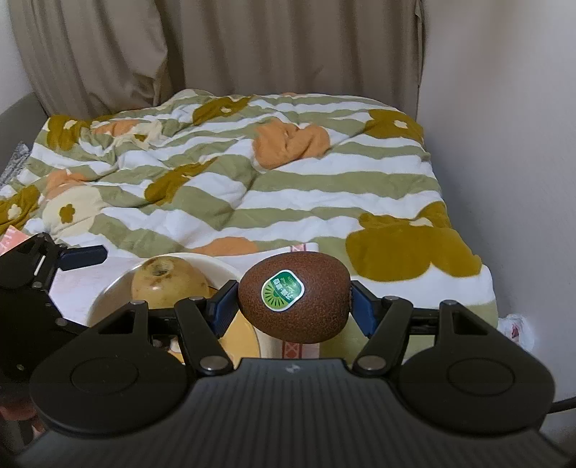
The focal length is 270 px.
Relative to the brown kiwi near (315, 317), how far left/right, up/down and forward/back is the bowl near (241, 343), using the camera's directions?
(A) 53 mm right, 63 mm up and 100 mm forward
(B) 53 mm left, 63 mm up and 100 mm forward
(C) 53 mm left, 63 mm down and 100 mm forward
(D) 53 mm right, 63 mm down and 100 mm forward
C
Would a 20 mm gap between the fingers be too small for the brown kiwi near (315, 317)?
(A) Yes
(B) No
A
